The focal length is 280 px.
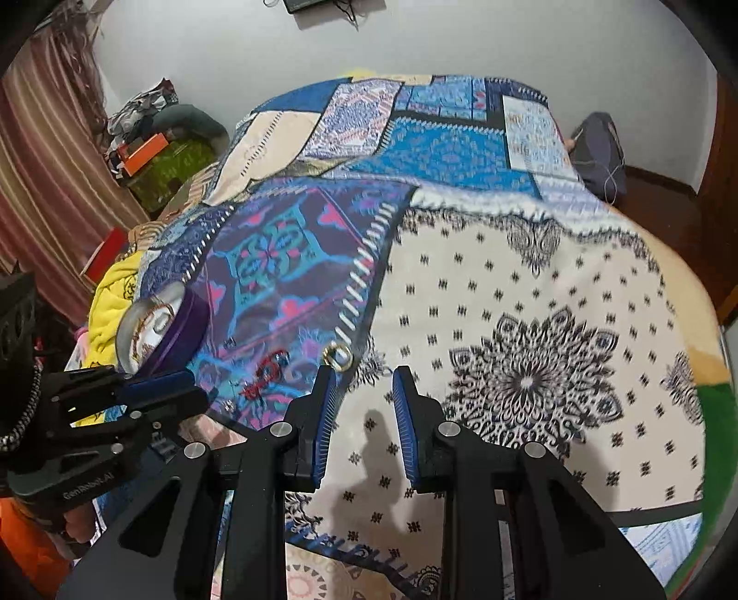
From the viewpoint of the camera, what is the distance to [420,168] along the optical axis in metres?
0.37

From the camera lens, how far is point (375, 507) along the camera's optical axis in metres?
0.12

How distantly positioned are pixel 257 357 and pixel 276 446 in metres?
0.14

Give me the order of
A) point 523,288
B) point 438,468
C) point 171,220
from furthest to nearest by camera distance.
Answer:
1. point 171,220
2. point 523,288
3. point 438,468

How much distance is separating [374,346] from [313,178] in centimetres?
23.0

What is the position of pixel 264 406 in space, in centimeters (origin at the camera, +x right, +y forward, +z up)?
(-6.4, 17.4, -6.7)

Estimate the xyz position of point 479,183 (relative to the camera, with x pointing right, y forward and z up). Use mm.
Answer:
(155, 322, 158)

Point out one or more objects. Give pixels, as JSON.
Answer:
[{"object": "gold ring", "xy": [339, 356]}]

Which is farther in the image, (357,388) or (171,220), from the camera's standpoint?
(171,220)

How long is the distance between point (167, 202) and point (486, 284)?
71.09 inches

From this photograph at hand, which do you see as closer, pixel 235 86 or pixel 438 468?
pixel 438 468

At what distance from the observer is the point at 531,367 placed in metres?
0.13

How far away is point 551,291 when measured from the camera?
0.16 m

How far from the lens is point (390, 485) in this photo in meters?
0.13

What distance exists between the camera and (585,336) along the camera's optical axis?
114 mm

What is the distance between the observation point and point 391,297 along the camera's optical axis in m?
0.20

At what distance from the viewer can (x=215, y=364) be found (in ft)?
0.65

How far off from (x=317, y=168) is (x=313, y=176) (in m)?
0.04
